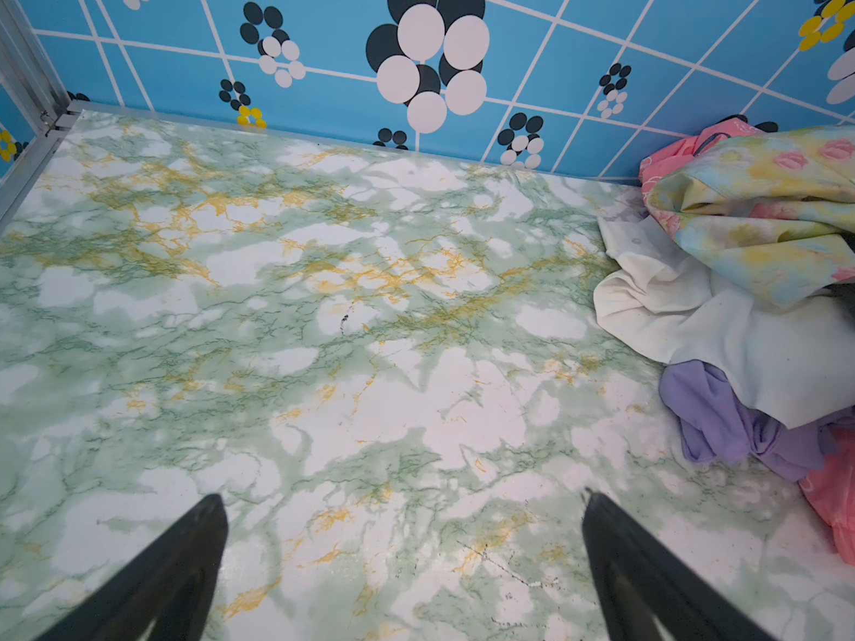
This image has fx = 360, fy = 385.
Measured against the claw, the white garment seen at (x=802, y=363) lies right.
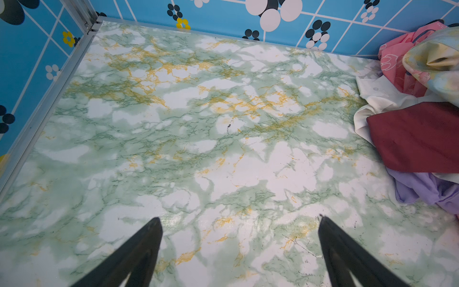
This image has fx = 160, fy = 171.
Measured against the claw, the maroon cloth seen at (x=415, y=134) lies right.
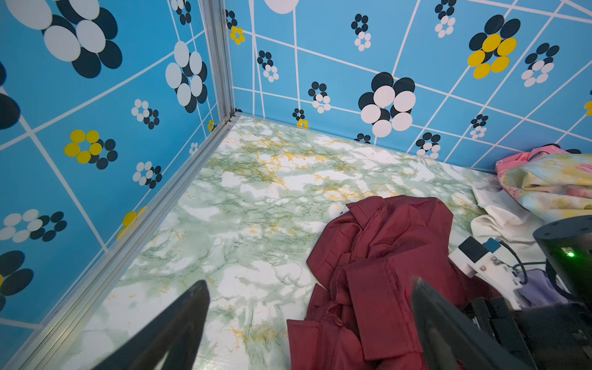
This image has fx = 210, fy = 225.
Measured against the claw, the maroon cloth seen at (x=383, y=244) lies right.
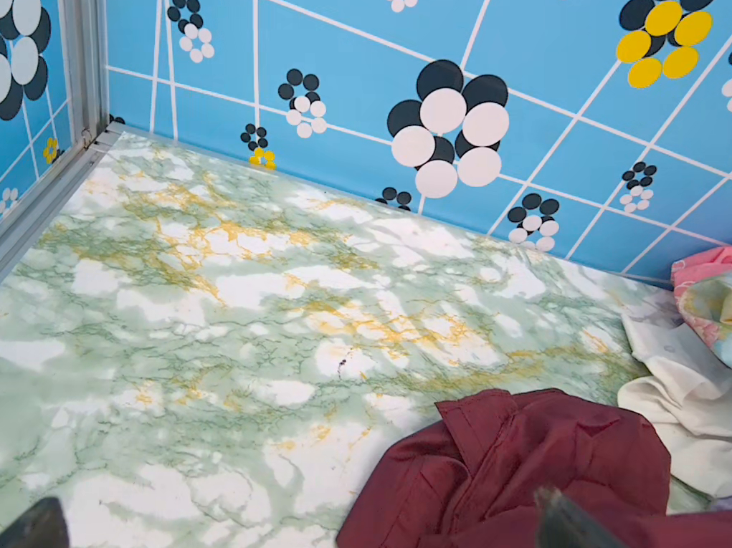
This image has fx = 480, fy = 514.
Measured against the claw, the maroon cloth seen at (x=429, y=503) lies right.
